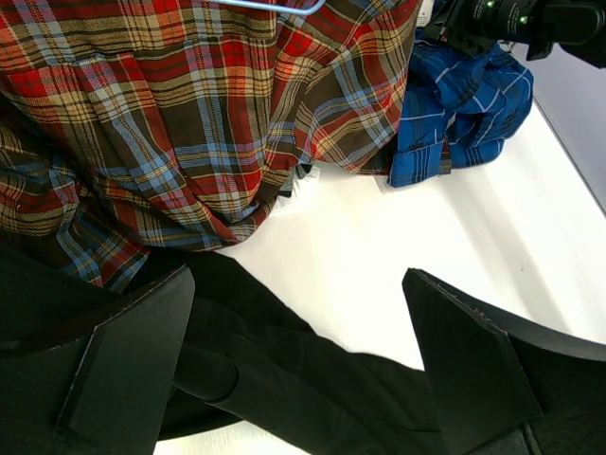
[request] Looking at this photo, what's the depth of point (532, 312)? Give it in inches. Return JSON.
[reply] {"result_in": 22.4}
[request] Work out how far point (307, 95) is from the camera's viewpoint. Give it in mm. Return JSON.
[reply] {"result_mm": 373}
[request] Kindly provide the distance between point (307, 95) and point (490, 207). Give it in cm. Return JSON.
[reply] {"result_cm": 42.0}
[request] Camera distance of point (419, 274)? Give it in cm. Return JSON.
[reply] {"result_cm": 13.5}
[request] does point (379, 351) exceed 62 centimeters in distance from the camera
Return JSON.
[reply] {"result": false}
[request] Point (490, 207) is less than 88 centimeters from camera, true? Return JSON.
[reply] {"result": true}
